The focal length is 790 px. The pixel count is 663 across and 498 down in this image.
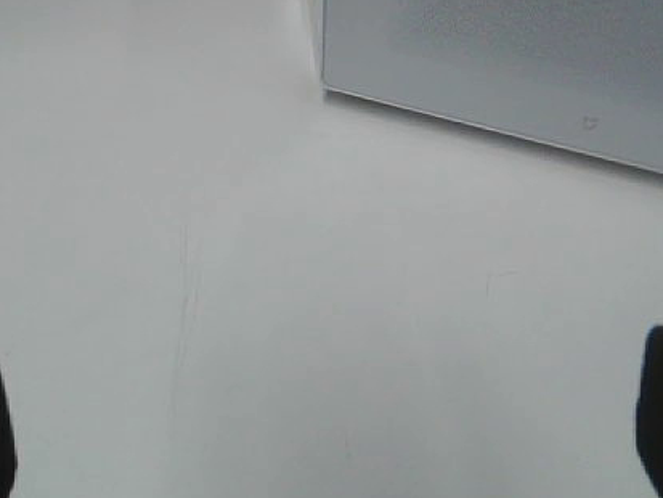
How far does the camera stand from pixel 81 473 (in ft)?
1.27

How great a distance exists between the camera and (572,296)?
1.483 feet

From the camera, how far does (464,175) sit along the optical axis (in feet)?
1.67

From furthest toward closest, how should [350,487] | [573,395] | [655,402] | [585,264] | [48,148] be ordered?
[48,148], [585,264], [573,395], [350,487], [655,402]

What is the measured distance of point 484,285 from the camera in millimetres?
457

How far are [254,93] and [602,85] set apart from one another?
23.8cm

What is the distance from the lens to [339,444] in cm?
39.7

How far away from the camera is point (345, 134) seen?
53.2 cm

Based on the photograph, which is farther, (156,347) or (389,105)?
(389,105)

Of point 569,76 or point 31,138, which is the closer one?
point 569,76

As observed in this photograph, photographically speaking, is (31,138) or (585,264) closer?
(585,264)

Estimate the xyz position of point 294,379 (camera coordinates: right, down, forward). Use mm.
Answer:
(-19, 68, 419)

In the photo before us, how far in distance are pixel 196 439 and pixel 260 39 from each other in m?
0.32

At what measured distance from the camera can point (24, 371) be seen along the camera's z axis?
1.382 feet

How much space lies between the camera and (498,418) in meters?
0.41

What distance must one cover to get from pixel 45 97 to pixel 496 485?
1.286 feet

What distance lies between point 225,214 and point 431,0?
6.97 inches

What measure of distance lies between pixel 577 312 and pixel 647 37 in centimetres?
15.1

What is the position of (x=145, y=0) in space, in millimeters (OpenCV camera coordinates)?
(-149, -198, 624)

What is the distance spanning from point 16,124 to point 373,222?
25.4cm

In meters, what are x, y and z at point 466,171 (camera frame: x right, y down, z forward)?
(0.087, -0.051, 0.511)

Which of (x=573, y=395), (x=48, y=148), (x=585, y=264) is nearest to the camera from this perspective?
(x=573, y=395)

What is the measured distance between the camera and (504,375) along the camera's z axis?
42.2cm
